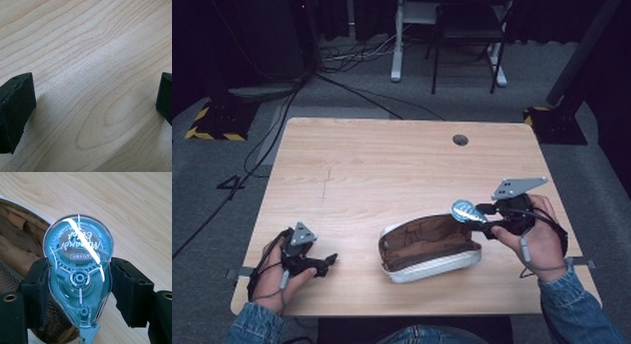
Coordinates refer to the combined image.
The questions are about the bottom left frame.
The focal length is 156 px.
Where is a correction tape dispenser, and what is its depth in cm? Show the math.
Pixel: (79, 269)
Edges: (78, 214), (78, 329)
Size in pixels = 329 - 214 = 115 px
True size ~ 6.7 cm
Depth = focal length * true size / size in pixels = 156 * 6.7 / 115 = 9.1 cm
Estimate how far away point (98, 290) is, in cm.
8.7
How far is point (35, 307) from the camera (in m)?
0.070
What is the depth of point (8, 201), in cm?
18.7
